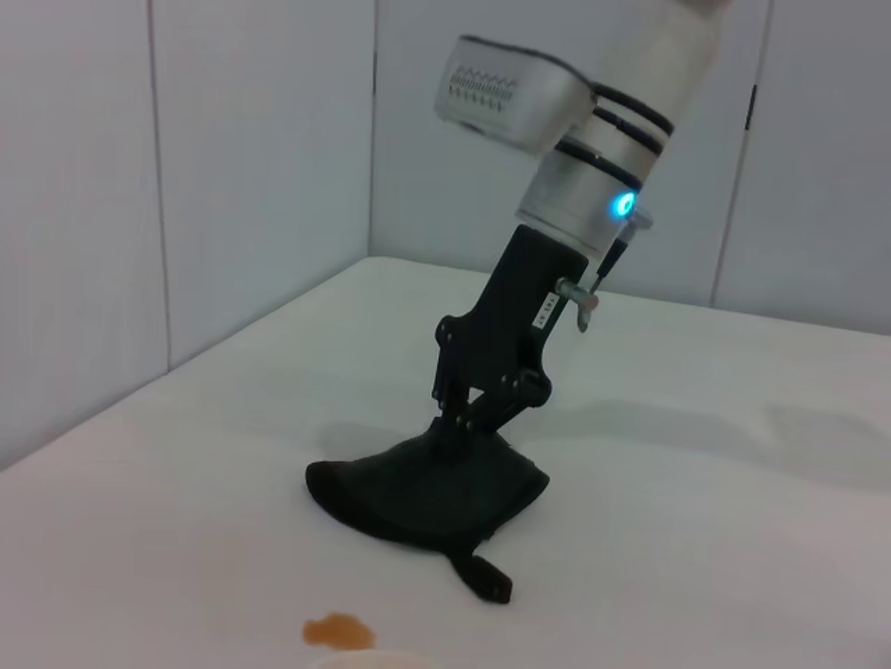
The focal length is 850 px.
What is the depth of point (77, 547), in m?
0.454
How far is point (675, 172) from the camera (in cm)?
86.8
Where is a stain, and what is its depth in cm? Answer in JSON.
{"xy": [341, 633], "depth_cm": 40.7}
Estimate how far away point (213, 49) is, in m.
0.634
